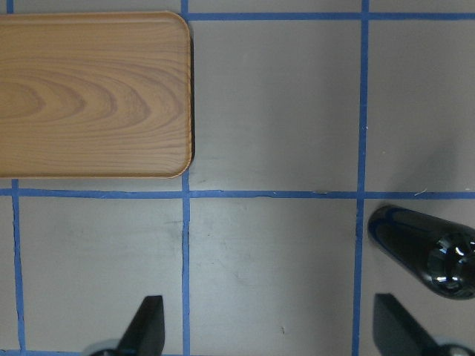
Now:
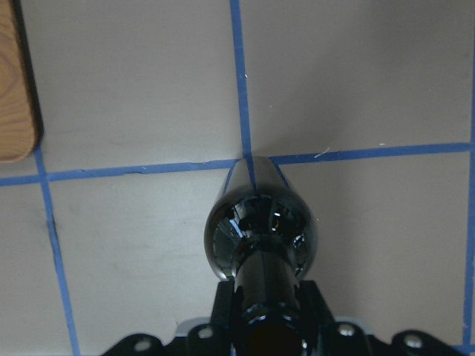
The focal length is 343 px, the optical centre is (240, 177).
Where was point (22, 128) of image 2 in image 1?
[178, 152]
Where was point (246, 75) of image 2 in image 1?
[366, 127]
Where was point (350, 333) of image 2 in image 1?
on the gripper
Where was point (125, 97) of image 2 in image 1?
[266, 135]
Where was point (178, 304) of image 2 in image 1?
[286, 312]
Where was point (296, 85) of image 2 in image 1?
[405, 138]
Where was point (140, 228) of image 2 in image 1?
[263, 243]
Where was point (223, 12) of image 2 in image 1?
[354, 78]
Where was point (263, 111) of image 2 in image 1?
[377, 156]
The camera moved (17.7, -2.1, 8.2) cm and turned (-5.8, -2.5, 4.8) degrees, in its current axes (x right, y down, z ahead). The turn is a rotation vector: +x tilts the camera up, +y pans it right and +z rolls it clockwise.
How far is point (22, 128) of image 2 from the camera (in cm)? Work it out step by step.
Match in image 1: (178, 152)
Lens distortion: small
With the camera's turn undone = (178, 152) rotated by (5.8, 2.5, -4.8) degrees = (189, 122)
Parallax in x = 189 − 22 = 167 px
Pixels from centre = 189 − 240 = -51 px
Depth = (focal length × move right − pixels from centre × move ahead) / parallax = (343 × 17.7 − (-51) × 8.2) / 167 = (6071.1 − (-418.2)) / 167 = 6489.3 / 167 = 38.9 cm
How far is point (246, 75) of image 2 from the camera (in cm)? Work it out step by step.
Match in image 1: (366, 127)
Lens distortion: small
With the camera's turn undone = (366, 127) rotated by (5.8, 2.5, -4.8) degrees = (380, 78)
Parallax in x = 380 − 246 = 134 px
Pixels from centre = 380 − 240 = 140 px
Depth = (focal length × move right − pixels from centre × move ahead) / parallax = (343 × 17.7 − 140 × 8.2) / 134 = (6071.1 − 1148) / 134 = 4923.1 / 134 = 36.7 cm
